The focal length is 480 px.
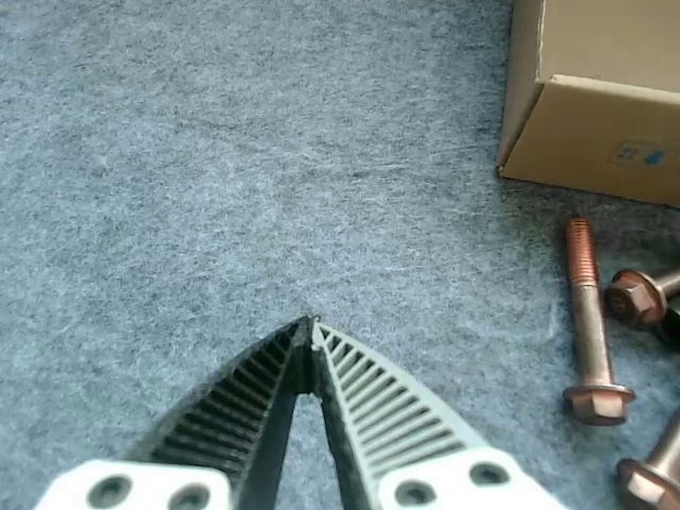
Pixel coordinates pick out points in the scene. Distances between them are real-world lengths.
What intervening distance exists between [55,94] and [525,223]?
0.20 m

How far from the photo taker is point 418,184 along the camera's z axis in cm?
18.6

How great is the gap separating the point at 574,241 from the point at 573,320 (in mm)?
28

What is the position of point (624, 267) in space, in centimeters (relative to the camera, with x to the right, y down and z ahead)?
(10.0, 0.5, 17.0)

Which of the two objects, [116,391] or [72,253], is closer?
[116,391]

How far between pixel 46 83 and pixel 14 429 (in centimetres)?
14.7

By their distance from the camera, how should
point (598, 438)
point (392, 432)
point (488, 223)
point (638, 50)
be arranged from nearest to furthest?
1. point (392, 432)
2. point (598, 438)
3. point (488, 223)
4. point (638, 50)

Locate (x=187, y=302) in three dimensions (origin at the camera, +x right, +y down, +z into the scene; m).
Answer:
(-0.054, 0.017, 0.170)

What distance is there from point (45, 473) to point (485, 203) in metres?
0.17

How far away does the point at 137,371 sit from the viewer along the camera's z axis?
0.528 feet

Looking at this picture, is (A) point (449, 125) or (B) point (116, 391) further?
(A) point (449, 125)

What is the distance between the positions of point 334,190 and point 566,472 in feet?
0.40

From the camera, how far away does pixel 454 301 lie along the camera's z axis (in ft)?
0.55

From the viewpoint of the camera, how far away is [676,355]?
0.517 feet

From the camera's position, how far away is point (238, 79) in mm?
210

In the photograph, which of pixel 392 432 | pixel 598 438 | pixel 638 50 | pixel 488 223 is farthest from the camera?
pixel 638 50

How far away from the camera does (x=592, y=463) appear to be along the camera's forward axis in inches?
5.74

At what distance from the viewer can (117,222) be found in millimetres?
184

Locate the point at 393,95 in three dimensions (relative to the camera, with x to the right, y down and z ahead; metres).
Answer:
(0.022, -0.067, 0.203)

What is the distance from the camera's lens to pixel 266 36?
8.63 inches

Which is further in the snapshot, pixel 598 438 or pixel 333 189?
pixel 333 189

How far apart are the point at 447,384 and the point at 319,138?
0.11 metres

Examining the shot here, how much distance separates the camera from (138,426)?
15.4 centimetres
